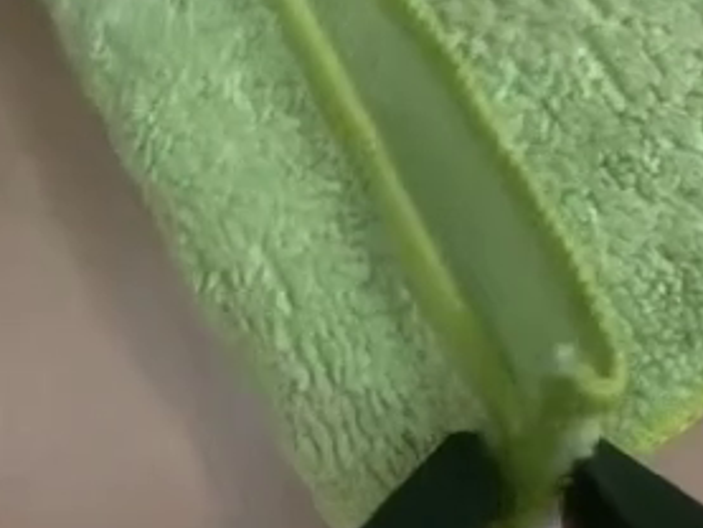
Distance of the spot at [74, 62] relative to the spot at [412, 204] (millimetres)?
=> Roughly 60 millimetres in a straight line.
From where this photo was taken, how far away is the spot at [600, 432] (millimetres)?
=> Maybe 103 millimetres.
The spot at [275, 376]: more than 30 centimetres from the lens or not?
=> nope
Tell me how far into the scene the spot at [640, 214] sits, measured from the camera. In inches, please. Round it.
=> It's roughly 4 inches from the lens.
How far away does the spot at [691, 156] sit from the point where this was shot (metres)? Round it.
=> Approximately 0.11 metres.
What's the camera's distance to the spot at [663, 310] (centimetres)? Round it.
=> Close to 11 centimetres.
